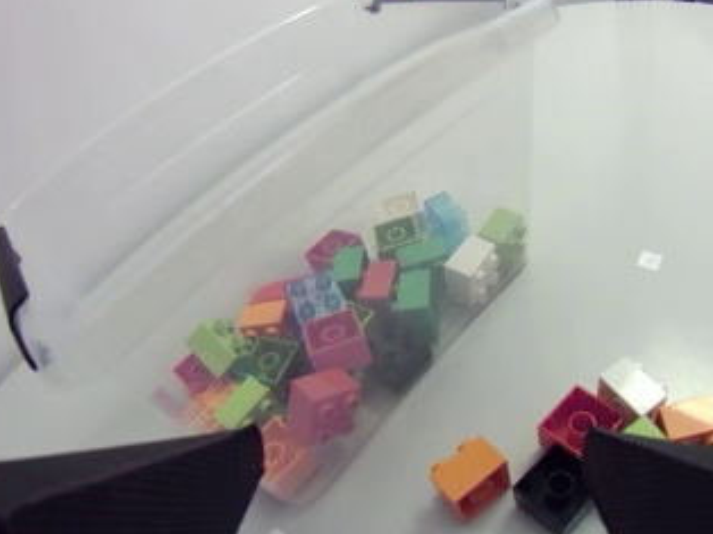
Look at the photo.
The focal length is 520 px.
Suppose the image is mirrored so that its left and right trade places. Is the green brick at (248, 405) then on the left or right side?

right

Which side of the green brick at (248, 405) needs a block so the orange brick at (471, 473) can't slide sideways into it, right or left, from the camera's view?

right

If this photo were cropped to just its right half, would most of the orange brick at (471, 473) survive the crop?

yes

